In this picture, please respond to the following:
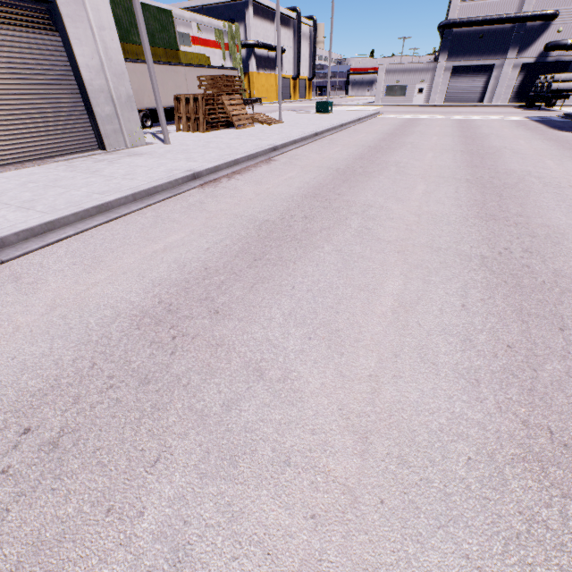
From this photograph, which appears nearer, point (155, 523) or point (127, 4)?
point (155, 523)

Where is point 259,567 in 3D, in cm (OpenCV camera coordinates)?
(-14, 153, 156)

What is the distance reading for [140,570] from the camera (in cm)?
155

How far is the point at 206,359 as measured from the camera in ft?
9.09

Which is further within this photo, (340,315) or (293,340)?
(340,315)

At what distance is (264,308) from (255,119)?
19311 mm

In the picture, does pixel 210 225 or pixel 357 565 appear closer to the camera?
pixel 357 565

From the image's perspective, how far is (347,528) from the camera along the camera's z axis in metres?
1.69

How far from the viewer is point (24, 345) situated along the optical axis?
9.73 ft

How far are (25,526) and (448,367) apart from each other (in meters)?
3.28

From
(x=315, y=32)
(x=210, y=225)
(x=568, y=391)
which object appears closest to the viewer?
(x=568, y=391)

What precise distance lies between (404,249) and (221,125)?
17.5 metres

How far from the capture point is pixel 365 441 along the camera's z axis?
82.7 inches

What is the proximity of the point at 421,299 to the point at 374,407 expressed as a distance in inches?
67.5

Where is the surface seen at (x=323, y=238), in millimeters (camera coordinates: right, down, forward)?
(650, -838, 5012)

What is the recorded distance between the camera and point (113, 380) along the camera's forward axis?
8.49 feet

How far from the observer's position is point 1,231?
15.5ft

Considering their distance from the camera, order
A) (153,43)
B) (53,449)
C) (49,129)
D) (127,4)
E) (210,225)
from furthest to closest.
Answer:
1. (153,43)
2. (127,4)
3. (49,129)
4. (210,225)
5. (53,449)

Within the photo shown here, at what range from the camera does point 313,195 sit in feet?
23.2

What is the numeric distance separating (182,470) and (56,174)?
377 inches

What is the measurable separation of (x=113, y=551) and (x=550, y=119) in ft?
110

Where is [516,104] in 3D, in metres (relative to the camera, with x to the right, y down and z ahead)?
(30.60, -24.19, 38.03)

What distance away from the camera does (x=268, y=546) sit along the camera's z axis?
163 cm
